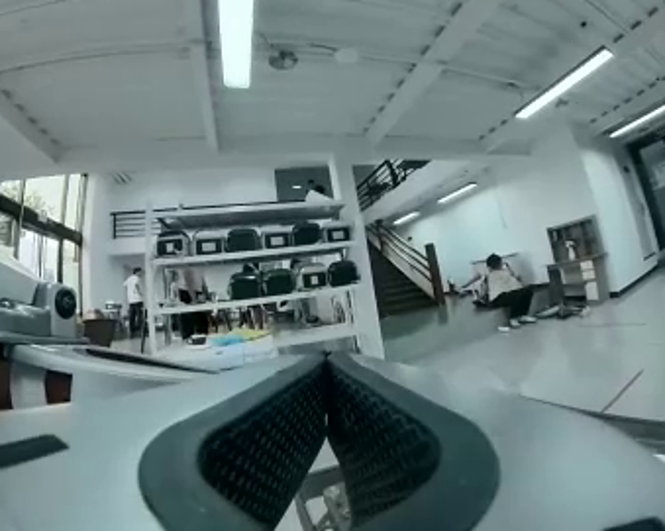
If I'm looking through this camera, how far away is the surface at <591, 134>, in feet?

13.1 ft

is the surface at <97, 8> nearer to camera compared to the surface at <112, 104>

yes

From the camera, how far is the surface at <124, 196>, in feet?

23.5 ft

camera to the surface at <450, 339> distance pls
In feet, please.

12.9 ft

